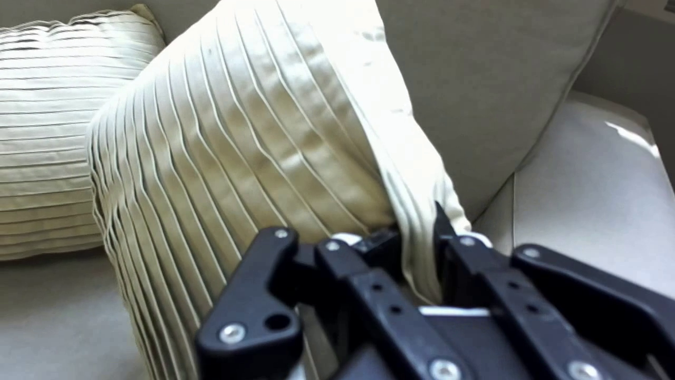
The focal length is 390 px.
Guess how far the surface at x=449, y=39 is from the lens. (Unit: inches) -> approximately 16.3 in
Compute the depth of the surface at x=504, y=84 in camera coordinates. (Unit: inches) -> approximately 17.4 in
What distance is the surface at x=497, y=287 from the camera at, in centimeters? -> approximately 10.1 cm
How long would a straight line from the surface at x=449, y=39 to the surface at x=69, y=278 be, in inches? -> approximately 19.2 in
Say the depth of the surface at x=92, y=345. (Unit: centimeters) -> approximately 38.8 cm
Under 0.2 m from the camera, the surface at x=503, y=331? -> yes
